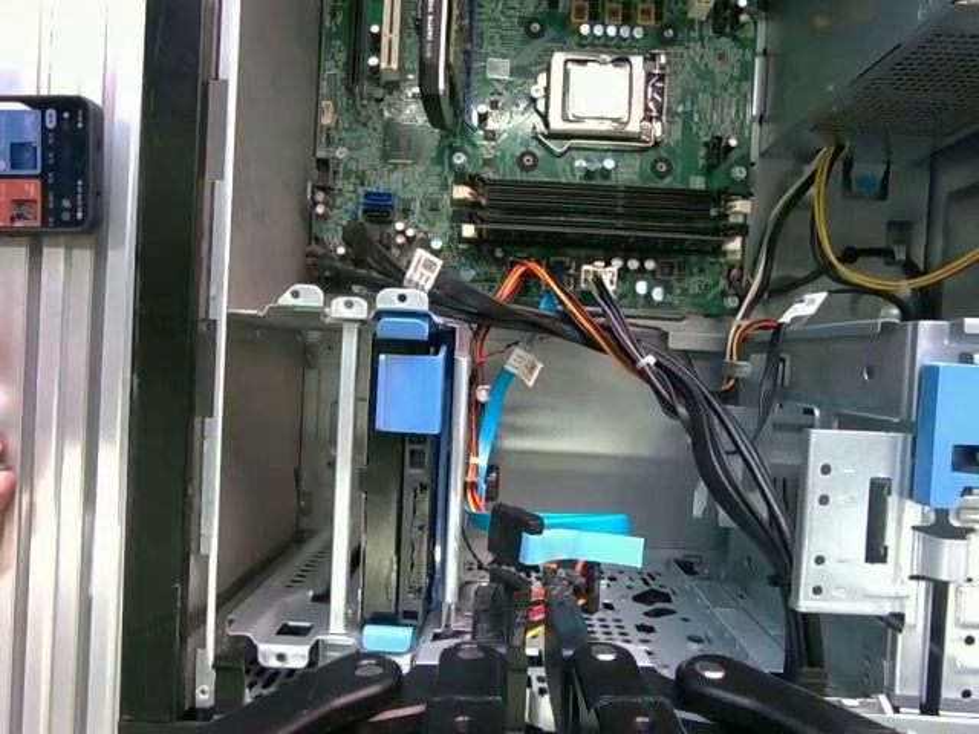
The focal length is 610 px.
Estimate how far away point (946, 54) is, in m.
0.231
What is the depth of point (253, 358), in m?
0.277
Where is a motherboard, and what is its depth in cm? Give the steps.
Location: (569, 136)
Endpoints: (317, 144), (750, 159)
Size in pixels = √((750 - 317)² + (159 - 144)²) = 433 px
Actual size ≈ 24.4 cm
Distance from the camera = focal length × actual size / size in pixels = 610 × 24.4 / 433 = 34.4 cm
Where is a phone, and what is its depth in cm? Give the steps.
Location: (49, 133)
Endpoints: (52, 97), (52, 233)
Size in pixels = 233 - 97 = 136 px
Actual size ≈ 7.9 cm
Distance from the camera = focal length × actual size / size in pixels = 610 × 7.9 / 136 = 35.4 cm
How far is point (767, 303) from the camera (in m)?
0.347
